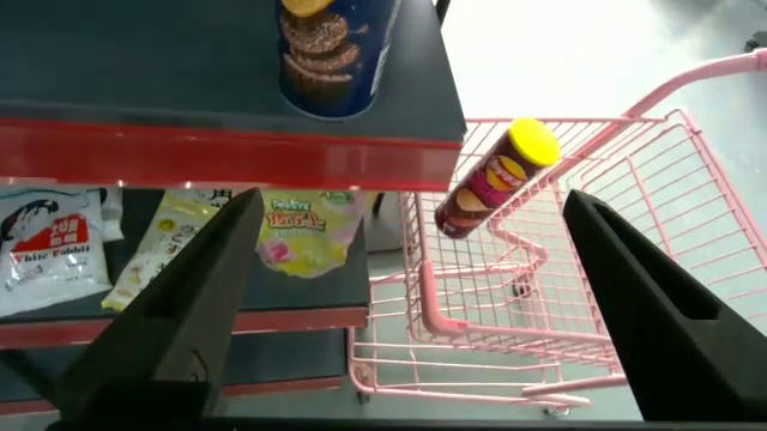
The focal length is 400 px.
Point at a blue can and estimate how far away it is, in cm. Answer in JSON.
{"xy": [333, 30], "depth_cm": 19.5}
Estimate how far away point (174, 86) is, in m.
0.239
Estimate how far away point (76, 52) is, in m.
0.240
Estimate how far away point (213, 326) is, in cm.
8.5
